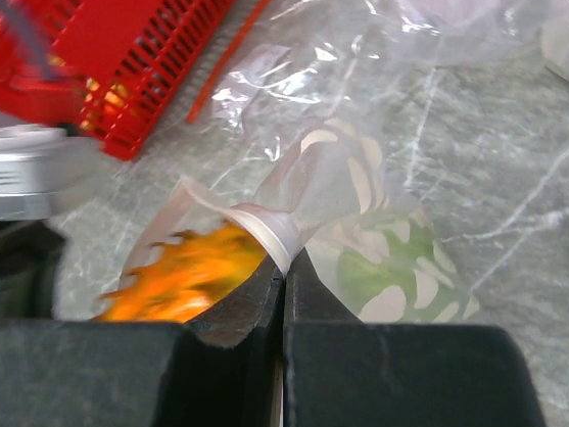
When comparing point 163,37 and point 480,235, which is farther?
point 163,37

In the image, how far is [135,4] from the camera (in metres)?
0.463

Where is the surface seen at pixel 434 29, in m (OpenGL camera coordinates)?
(0.182, 0.224, -0.471)

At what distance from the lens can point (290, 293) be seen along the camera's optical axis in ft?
0.320

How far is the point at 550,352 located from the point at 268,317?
0.366 m

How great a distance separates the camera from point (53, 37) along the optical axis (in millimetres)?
404

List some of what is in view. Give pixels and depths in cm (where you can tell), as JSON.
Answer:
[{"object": "zip-top bag", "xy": [377, 226]}, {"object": "pineapple", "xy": [178, 272]}, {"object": "orange-red strip", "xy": [235, 46], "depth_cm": 57.5}]

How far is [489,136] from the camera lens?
0.413 m

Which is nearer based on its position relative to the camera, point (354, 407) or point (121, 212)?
point (354, 407)

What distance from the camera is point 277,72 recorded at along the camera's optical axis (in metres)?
0.535

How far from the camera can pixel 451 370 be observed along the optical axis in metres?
0.031

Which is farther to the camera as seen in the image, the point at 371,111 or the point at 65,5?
the point at 371,111

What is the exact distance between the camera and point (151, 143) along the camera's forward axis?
580mm

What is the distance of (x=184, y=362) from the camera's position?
3.7 centimetres

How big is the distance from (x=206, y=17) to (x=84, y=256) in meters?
0.376

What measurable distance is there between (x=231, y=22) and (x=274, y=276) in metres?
0.575

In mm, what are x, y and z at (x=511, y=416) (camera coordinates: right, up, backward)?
(17, -15, -29)

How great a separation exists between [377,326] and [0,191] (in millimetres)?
154
